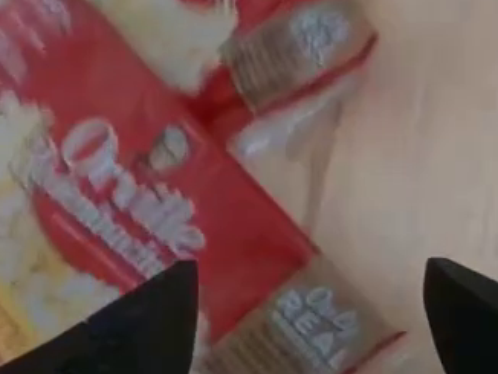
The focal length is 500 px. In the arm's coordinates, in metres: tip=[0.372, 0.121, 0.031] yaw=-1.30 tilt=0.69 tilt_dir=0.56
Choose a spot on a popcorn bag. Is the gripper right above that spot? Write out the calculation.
Popcorn bag: at (34, 180)
Spot straight below the gripper: (320, 286)
Error right in the picture ≈ -0.082 m
Error up in the picture ≈ 0.032 m
Picture right, in the arm's axes = (cos(yaw), sin(yaw)) = (cos(-1.30), sin(-1.30)) = (0.267, -0.964)
Picture up, in the arm's axes = (-sin(yaw), cos(yaw)) = (0.964, 0.267)
Move = error right × picture right + error up × picture up = -0.082 × (0.267, -0.964) + 0.032 × (0.964, 0.267) = (0.009, 0.088) m
Target = tip + move = (0.372, 0.121) + (0.009, 0.088) = (0.381, 0.209) m
Distance to move = √(0.009² + 0.088²) = 0.088 m
Lined up (within 0.02 m)? 0.088 ≥ 0.02, so no
